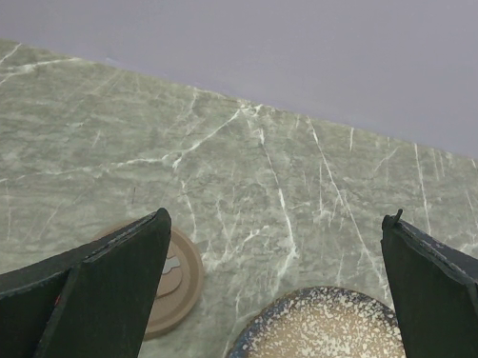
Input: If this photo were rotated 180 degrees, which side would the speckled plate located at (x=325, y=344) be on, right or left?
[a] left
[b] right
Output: [a]
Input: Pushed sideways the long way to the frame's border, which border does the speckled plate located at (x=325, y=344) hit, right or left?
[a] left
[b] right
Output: [a]
